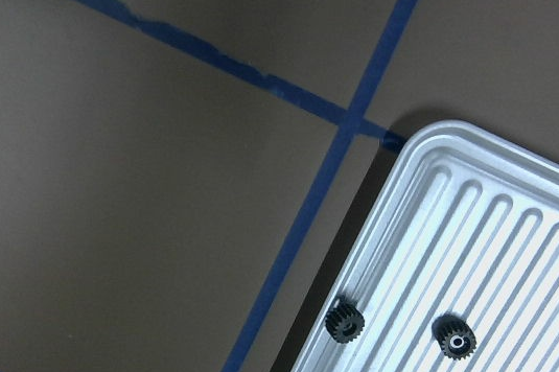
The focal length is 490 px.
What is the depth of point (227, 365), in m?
0.309
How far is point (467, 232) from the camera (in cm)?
28.5
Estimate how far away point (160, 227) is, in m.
0.286
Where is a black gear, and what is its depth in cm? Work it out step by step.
Position in the image: (344, 322)
Edge pixels: (332, 338), (355, 307)
Apparent size = √((355 - 332)² + (338 - 307)²) = 39 px
Real size ≈ 2.2 cm
Depth = focal length · real size / apparent size = 490 · 2.2 / 39 = 27.6 cm
